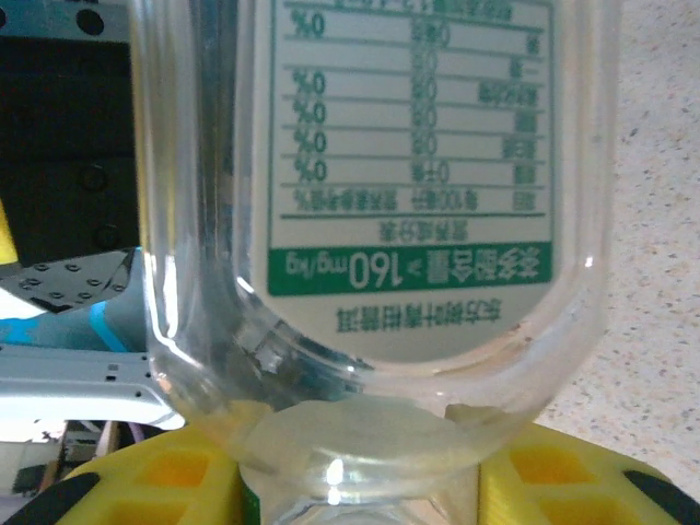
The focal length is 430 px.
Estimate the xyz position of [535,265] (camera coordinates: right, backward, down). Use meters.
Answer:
(0.027, -0.064, 0.000)

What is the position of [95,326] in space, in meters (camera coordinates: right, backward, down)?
(-0.392, -0.650, 0.091)

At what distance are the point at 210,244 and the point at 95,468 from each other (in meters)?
0.038

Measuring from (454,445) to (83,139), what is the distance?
10.7 cm

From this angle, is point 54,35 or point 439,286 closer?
point 439,286

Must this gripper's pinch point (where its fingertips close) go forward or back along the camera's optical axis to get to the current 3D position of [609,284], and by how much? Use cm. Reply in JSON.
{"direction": "forward", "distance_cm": 15.6}

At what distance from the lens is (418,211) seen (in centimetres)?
5.9

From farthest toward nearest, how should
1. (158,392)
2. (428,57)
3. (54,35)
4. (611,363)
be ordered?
(158,392), (611,363), (54,35), (428,57)

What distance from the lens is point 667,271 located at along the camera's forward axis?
0.742ft

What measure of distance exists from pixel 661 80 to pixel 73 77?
0.304m

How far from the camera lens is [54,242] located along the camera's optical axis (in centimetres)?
10.5

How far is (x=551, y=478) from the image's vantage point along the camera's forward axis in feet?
0.204

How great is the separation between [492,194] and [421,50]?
0.022 m

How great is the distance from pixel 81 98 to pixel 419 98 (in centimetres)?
8.8

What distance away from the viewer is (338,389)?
6.1 cm

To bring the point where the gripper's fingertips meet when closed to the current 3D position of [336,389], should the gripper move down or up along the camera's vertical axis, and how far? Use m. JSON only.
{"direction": "up", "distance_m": 0.017}

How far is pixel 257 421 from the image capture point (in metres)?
0.062

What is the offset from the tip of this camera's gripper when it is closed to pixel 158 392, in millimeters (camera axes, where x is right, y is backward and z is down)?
(-172, -283, 76)

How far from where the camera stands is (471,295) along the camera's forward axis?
0.062 m

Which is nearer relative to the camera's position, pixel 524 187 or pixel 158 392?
pixel 524 187

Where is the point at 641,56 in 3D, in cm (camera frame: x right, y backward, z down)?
(18.4, -26.9, -13.4)

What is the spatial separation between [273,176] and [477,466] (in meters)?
0.053

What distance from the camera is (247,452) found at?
0.063 m

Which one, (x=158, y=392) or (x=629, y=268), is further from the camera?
(x=158, y=392)

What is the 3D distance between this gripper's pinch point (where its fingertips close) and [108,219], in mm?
81

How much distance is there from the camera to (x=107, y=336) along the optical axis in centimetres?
66.1

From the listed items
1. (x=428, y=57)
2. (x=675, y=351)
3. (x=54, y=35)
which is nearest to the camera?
(x=428, y=57)
